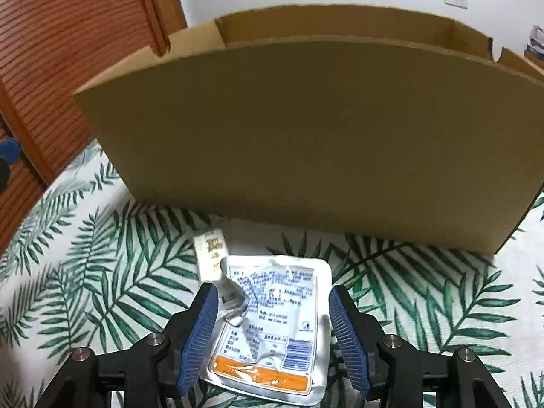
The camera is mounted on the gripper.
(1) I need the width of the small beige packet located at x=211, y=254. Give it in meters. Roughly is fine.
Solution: 0.02 meters
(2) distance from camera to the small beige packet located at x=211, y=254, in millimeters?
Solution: 160 millimeters
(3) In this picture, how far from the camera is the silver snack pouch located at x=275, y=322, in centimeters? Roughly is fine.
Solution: 13 centimeters
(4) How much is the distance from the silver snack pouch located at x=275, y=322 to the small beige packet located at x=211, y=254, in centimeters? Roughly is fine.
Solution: 6 centimeters
